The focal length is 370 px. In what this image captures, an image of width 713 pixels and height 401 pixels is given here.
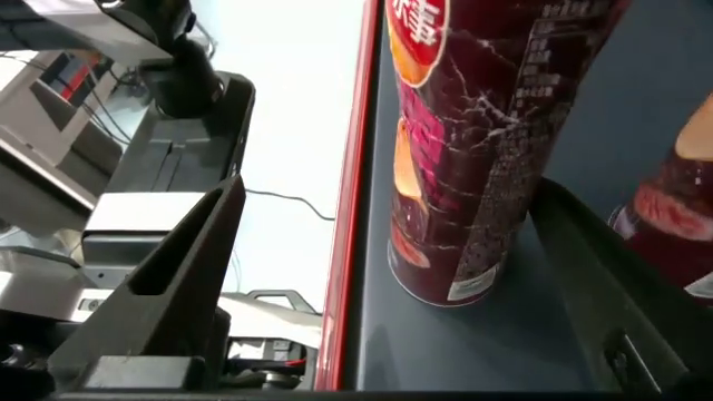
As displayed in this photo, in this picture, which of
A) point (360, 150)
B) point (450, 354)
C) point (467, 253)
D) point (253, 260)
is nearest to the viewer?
point (467, 253)

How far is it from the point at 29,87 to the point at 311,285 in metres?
0.931

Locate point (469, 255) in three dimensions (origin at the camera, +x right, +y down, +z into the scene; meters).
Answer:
(0.048, 0.023, 0.149)

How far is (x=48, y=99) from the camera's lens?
950 mm

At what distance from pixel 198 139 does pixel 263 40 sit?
1.874 m

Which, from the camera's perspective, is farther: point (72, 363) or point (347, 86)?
point (347, 86)

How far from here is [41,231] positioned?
1145mm

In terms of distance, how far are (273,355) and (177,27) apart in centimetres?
78.5

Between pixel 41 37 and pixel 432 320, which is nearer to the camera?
pixel 432 320

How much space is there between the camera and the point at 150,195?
1.395 ft

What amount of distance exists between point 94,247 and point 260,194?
43.16 inches

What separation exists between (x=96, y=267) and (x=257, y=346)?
60.3cm

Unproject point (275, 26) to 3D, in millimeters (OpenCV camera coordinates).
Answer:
(-452, -1028, 2148)

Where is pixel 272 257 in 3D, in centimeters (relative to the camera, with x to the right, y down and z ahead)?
(-29.0, 20.9, 132.5)

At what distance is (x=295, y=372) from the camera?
2.972 feet

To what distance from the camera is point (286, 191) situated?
1.468 m

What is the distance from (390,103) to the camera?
292 mm

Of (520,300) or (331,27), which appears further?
(331,27)

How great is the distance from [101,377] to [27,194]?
1.323 metres

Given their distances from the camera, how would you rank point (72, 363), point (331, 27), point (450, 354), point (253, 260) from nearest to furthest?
point (72, 363), point (450, 354), point (253, 260), point (331, 27)

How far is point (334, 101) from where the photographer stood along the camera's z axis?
166.6cm

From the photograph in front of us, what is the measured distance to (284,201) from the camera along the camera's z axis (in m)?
1.445

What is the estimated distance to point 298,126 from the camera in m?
1.647
